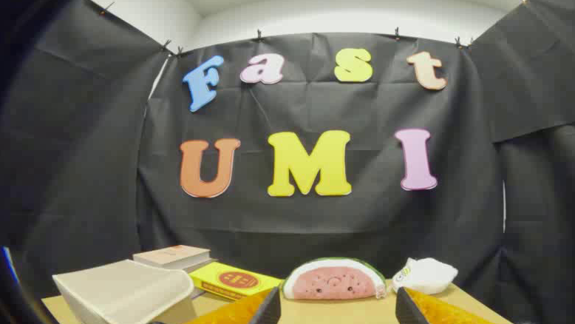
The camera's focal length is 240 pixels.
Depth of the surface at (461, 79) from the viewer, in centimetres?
89.9
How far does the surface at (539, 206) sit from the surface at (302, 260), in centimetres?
99.7
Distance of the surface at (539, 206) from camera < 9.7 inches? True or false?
false
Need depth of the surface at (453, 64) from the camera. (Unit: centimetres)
92.9
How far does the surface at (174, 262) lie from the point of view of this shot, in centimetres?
66.6
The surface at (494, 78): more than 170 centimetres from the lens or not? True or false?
false
